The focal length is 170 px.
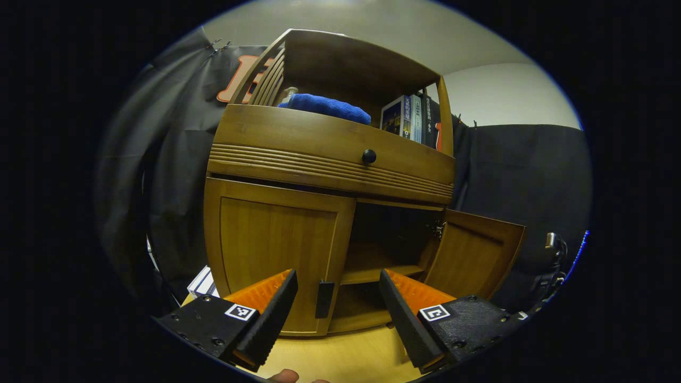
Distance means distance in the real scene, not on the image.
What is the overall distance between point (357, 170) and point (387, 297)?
0.234m

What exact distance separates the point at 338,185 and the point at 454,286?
1.206 feet

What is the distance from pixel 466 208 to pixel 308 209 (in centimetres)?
106.1

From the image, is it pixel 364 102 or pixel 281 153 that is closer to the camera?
pixel 281 153

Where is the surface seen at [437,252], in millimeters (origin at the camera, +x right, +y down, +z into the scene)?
(250, 170, 364)

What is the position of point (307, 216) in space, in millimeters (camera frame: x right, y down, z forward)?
(-57, 44, 286)

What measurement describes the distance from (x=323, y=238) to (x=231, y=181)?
0.649 feet

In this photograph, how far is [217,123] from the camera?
0.481m

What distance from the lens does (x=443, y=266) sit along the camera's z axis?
1.069 feet

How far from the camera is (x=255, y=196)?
0.250 m

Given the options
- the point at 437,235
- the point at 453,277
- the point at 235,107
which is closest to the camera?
the point at 235,107

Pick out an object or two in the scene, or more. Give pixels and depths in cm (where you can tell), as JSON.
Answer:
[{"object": "flat box", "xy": [202, 282]}, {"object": "dark handle", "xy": [324, 299], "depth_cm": 28.2}, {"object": "wooden shoe cabinet", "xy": [330, 154], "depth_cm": 28.2}, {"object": "blue towel", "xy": [324, 106], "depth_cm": 29.6}, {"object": "round knob", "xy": [368, 156], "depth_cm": 28.7}]

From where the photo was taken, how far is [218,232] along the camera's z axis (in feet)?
0.763

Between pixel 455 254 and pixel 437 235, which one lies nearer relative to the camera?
pixel 455 254

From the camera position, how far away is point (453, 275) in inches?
11.14

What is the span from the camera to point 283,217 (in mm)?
273

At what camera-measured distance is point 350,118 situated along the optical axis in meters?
0.313

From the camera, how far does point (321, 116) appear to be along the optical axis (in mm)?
275
